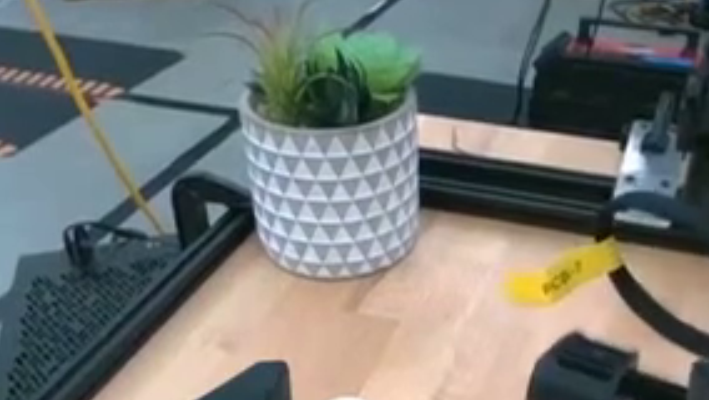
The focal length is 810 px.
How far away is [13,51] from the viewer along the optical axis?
3590 mm

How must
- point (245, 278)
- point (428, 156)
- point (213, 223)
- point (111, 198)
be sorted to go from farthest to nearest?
1. point (111, 198)
2. point (428, 156)
3. point (213, 223)
4. point (245, 278)

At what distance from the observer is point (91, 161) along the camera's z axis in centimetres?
269.5

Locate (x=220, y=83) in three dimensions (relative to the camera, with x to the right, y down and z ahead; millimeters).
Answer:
(-505, -440, 3197)

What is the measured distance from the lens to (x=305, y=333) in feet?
1.848

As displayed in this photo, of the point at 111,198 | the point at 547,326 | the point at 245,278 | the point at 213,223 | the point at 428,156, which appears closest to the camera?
the point at 547,326

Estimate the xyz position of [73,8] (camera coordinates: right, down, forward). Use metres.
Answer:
(-1.330, -0.903, 4.044)

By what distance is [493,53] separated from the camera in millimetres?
3354

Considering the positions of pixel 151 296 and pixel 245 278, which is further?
pixel 245 278

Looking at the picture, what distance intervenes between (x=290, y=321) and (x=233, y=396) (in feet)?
1.595

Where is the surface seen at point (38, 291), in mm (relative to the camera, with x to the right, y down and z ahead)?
(-408, 120, 1078)

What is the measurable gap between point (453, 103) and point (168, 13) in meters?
1.679

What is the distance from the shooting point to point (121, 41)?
11.969ft

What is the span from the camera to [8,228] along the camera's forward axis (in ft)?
7.718

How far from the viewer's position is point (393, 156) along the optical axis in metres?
0.583

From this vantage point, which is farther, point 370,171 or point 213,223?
point 213,223

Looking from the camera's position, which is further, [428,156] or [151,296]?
[428,156]

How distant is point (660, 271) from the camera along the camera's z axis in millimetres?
606

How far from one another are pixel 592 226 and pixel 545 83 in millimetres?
1534

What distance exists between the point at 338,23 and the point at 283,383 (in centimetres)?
374.7

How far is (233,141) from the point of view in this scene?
276.6 cm

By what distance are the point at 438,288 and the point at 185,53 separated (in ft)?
10.079

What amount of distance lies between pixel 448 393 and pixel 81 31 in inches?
143.02
